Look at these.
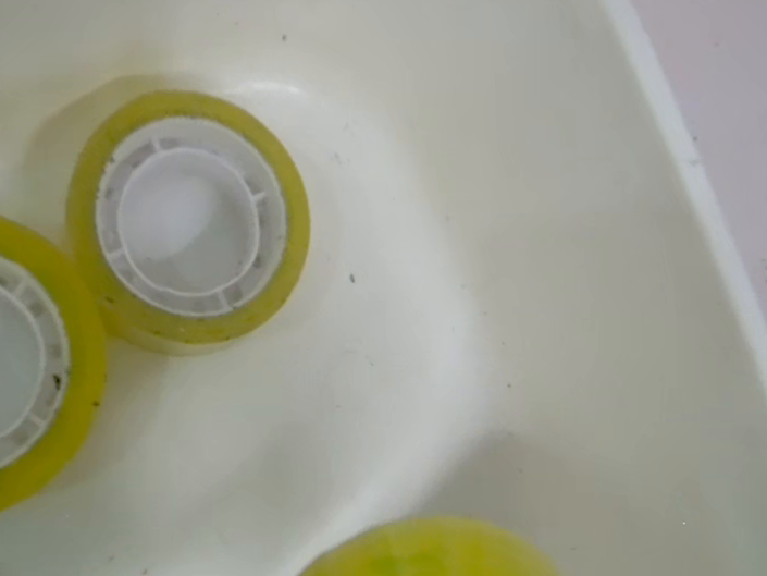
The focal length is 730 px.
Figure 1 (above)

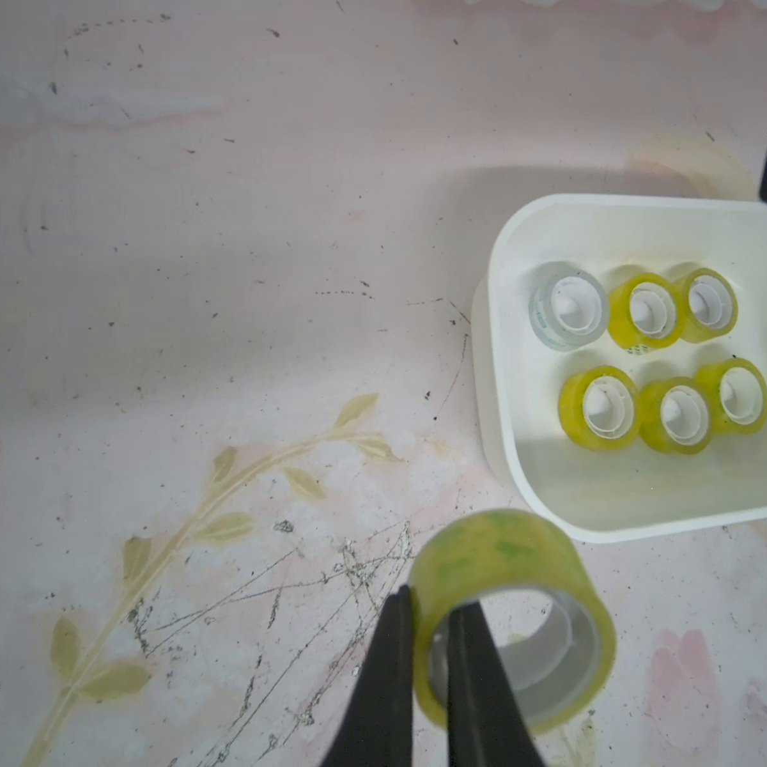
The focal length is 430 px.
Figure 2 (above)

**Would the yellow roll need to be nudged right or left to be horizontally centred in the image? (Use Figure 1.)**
Right.

